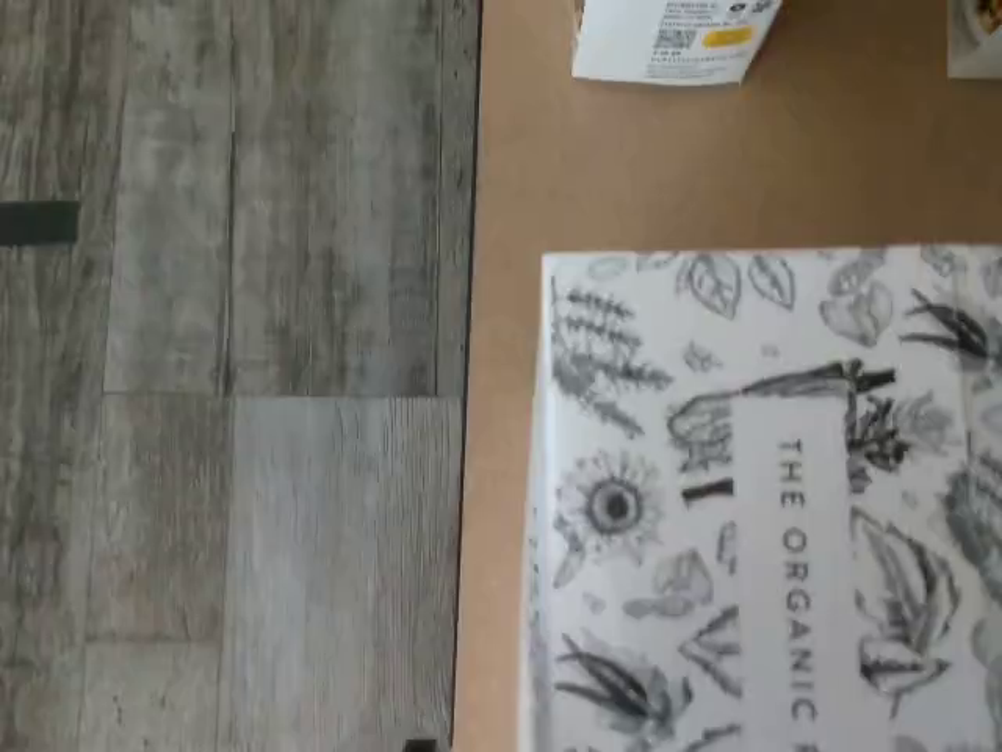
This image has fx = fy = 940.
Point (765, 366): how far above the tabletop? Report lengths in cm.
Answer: 18.6
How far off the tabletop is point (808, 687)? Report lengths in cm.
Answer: 18.9
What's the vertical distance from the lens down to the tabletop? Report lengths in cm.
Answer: 31.1
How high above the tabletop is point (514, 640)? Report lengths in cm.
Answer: 0.0
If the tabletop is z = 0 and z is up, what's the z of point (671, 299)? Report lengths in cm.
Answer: 18.4
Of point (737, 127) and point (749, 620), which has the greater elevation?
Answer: point (749, 620)
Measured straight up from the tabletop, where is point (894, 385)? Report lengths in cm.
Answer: 18.6
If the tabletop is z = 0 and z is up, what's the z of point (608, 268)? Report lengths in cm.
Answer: 18.3
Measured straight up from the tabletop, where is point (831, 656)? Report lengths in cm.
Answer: 18.9
